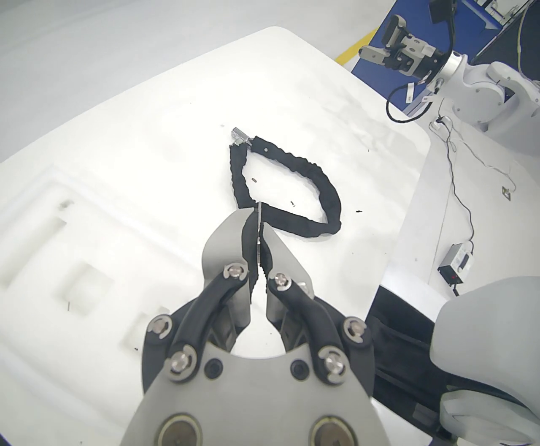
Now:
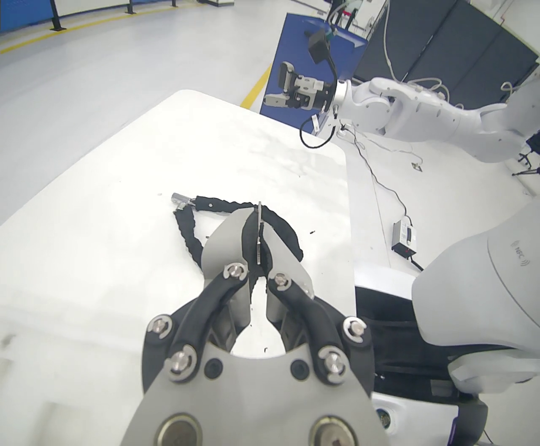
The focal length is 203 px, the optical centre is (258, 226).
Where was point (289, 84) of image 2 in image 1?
[394, 40]
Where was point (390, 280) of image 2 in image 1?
[421, 295]
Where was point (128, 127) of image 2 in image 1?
[211, 53]
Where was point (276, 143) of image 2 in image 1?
[356, 108]
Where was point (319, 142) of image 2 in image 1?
[406, 117]
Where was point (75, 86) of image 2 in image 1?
[173, 7]
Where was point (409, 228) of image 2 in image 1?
[467, 255]
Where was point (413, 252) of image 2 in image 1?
[460, 281]
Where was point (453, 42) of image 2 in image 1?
out of view
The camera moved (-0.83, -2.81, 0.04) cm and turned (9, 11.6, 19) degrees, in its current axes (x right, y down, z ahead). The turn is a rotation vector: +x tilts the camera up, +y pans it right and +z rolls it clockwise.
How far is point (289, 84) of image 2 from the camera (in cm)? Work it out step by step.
In image 1: (394, 40)
Lens distortion: too large to triangulate
Depth: about 48.3 cm
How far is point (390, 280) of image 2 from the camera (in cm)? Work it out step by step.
In image 1: (421, 295)
Lens distortion: too large to triangulate
Depth: about 73.7 cm
